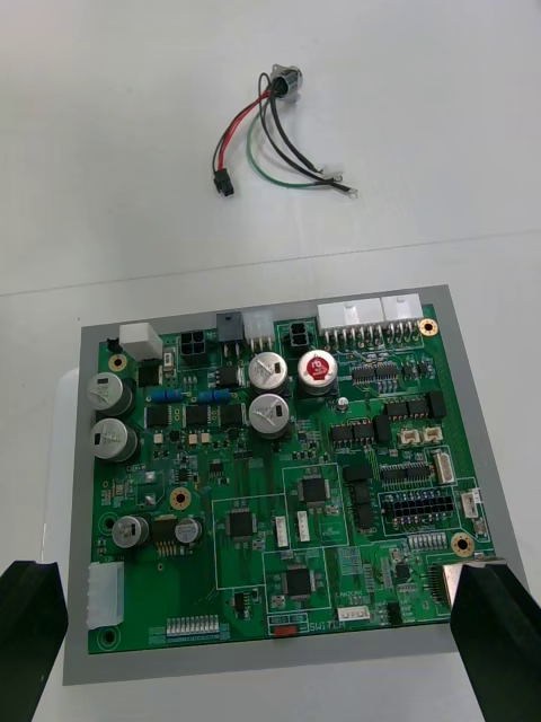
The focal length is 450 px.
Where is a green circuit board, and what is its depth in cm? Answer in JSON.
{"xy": [369, 512], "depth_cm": 19.1}
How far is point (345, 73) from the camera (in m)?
0.499
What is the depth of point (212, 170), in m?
0.454
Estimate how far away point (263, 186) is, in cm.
44.2
